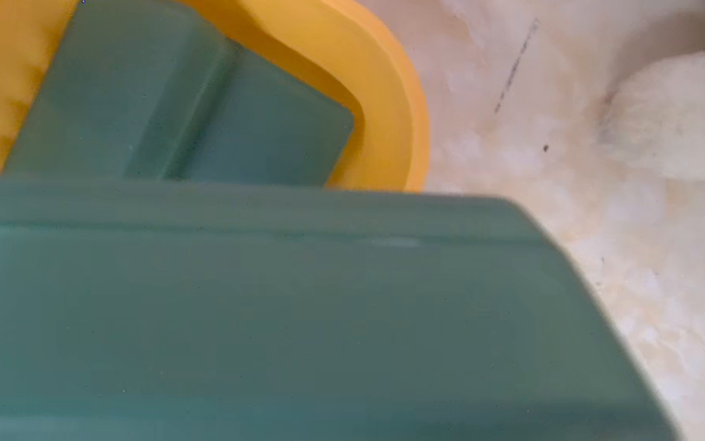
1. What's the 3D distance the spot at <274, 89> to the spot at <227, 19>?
around 0.035 metres
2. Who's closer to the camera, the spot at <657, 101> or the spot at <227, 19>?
the spot at <227, 19>
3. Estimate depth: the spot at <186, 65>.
around 0.182 metres
